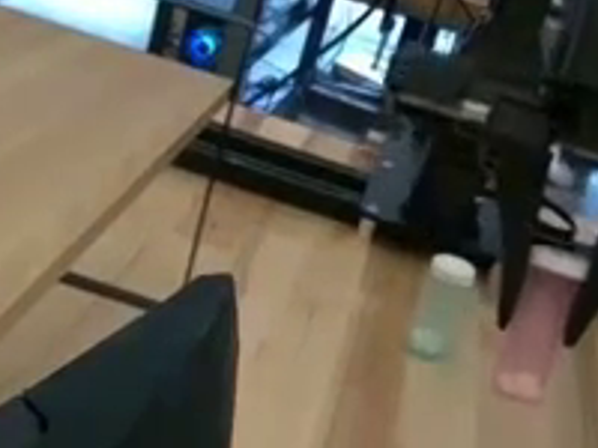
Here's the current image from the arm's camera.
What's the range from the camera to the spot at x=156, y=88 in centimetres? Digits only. 47.7
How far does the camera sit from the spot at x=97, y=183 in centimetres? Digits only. 36.5
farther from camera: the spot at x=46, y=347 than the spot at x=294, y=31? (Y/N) N
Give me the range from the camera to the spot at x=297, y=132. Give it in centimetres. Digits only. 90.2
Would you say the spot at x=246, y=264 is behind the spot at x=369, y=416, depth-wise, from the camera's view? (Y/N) Y
